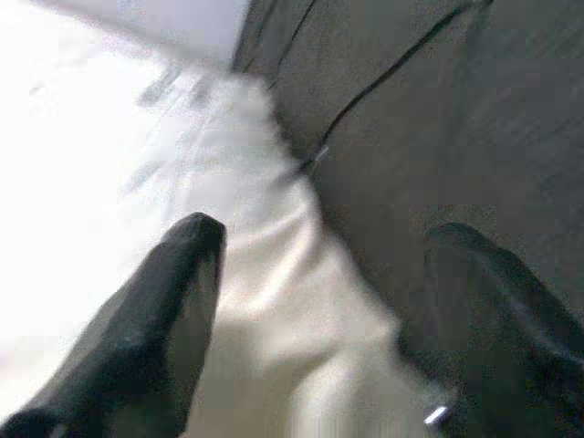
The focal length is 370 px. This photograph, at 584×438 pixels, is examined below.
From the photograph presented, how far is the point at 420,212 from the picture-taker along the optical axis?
21.4 cm

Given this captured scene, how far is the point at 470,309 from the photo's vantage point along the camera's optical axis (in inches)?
3.09

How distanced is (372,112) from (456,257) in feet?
0.72

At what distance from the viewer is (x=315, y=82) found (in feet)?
1.32

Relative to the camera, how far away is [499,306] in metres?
0.07

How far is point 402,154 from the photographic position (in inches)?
9.44

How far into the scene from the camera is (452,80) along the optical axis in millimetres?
213

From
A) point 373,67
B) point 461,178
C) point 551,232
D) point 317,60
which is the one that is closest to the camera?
point 551,232

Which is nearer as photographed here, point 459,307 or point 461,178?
point 459,307

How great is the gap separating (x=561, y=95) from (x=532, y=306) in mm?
131

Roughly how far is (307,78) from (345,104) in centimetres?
12.3

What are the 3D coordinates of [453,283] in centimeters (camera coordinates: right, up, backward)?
(3.7, -1.6, -8.6)

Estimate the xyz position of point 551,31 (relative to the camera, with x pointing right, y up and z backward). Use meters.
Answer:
(0.114, 0.082, -0.165)

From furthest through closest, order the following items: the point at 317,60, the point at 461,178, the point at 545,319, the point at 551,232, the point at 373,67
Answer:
the point at 317,60, the point at 373,67, the point at 461,178, the point at 551,232, the point at 545,319

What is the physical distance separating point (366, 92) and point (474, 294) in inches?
9.89

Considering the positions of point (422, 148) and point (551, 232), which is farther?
point (422, 148)

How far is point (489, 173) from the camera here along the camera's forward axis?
0.582 feet

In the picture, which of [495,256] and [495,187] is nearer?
[495,256]

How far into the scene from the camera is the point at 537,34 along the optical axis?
17.0 cm

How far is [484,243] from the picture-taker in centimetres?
8.2

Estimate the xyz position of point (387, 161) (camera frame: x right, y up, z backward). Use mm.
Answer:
(64, 37, -253)

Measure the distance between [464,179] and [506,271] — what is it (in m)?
0.13

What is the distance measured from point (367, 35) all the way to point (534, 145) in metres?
0.20
